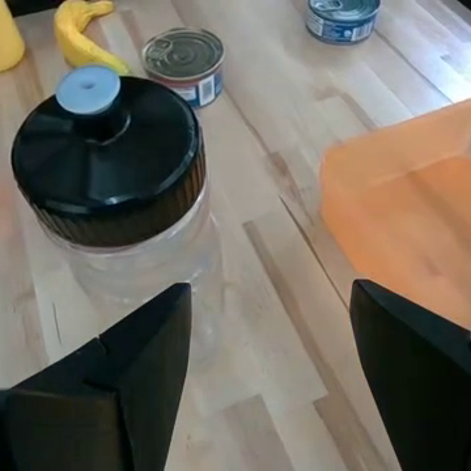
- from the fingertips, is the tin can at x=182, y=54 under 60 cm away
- Yep.
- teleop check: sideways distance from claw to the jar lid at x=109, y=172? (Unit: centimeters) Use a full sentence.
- To be in line with the jar lid at x=109, y=172, the fingertips should slide 5 cm left.
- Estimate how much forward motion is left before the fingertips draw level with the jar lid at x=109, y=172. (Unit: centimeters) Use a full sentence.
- Projected onto the approach axis, the distance from the fingertips to the jar lid at x=109, y=172 comes to 4 cm.
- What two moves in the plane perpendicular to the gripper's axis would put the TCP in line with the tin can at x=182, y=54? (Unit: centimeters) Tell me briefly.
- The gripper should go 7 cm left and 7 cm up.
